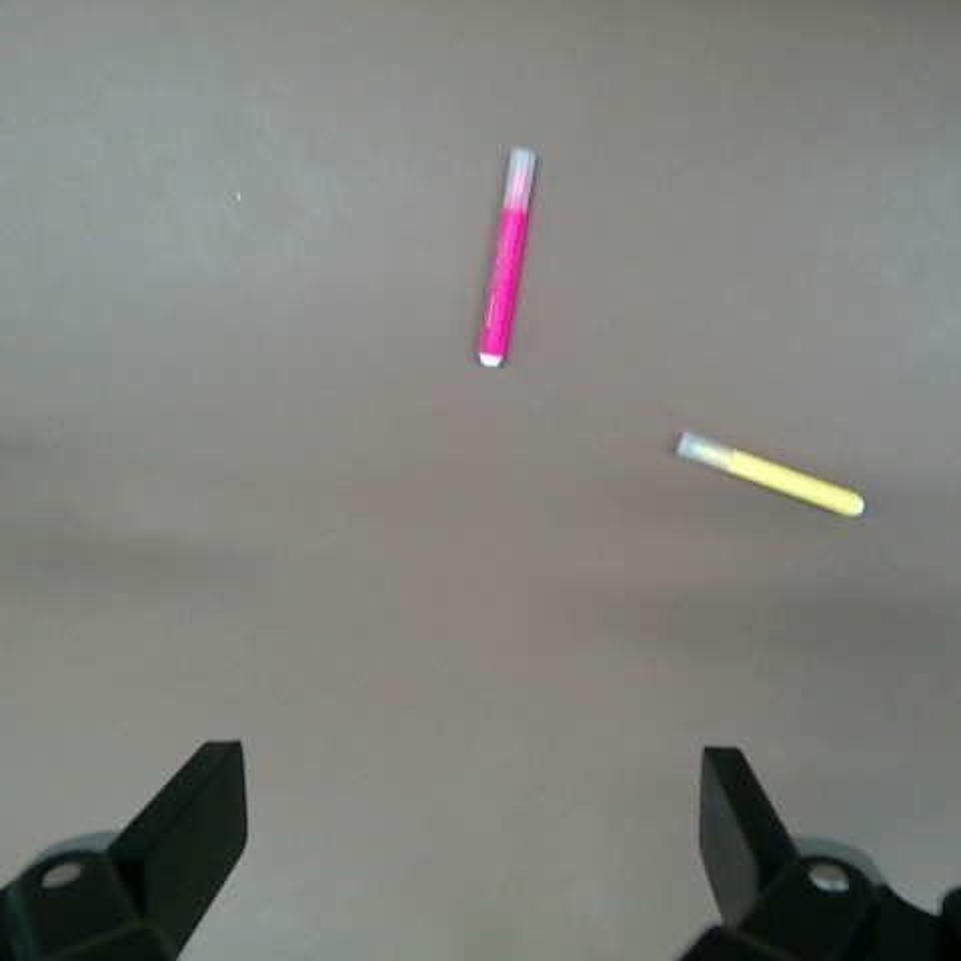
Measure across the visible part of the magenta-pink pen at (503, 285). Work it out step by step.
Actual size ≈ 13.8 cm
Edges: (490, 367), (526, 148)
Size in the image = √((526 − 490)² + (367 − 148)²) = 222 px
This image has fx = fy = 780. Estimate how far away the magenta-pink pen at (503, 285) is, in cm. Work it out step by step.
Distance = focal length × actual size / size in the image = 780 × 13.8 / 222 = 48.5 cm
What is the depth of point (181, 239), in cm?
50.0
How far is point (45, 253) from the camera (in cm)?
50.3
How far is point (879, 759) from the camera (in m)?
0.578
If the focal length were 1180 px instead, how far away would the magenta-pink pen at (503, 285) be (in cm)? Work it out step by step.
Distance = focal length × actual size / size in the image = 1180 × 13.8 / 222 = 73.4 cm
